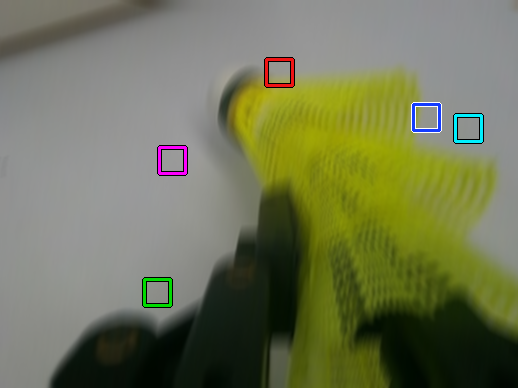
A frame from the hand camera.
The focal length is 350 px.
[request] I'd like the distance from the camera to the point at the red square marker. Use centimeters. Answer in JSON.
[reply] {"answer_cm": 18.2}
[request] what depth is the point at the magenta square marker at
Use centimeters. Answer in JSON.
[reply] {"answer_cm": 15.1}
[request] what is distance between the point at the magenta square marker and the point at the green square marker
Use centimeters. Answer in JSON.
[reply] {"answer_cm": 5.6}
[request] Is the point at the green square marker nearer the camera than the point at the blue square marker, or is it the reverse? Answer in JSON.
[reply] {"answer": "point at the green square marker"}
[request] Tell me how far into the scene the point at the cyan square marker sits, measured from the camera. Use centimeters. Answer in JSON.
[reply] {"answer_cm": 16.0}
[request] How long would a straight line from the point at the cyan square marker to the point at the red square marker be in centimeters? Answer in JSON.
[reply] {"answer_cm": 9.7}
